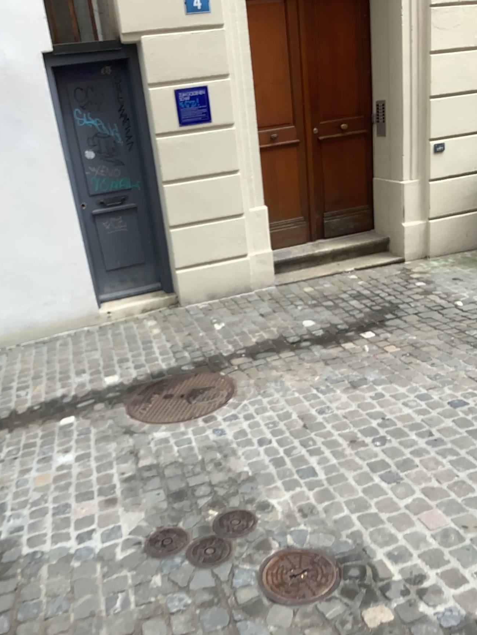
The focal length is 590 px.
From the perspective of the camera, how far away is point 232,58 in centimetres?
487

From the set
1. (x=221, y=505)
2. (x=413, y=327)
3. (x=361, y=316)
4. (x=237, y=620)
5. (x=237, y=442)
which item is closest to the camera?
(x=237, y=620)

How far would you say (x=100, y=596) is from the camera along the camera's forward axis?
216cm

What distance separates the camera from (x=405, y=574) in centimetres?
207

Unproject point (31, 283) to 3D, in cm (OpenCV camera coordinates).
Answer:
(-171, -28, 486)

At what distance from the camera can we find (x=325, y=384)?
359 centimetres

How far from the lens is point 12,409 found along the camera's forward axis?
12.7 ft

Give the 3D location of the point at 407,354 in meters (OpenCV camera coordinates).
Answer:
(1.10, 0.24, 3.85)

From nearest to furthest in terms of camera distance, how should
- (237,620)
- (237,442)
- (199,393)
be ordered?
(237,620), (237,442), (199,393)

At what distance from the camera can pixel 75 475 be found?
3.00 metres

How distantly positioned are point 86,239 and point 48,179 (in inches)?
22.9

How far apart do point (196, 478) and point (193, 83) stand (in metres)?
3.30

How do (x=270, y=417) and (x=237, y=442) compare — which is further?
(x=270, y=417)

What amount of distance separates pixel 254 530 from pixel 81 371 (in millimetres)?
2301

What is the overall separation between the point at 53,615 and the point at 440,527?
1463mm

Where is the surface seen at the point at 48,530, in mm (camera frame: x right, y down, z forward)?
(-838, 939, 2591)

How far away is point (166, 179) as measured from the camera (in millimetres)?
4869

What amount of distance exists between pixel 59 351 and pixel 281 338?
1765 millimetres

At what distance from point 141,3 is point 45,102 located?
3.41 feet

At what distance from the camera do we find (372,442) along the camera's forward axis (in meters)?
2.90

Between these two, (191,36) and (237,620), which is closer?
(237,620)

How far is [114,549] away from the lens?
2401 mm

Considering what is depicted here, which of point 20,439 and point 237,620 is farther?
point 20,439
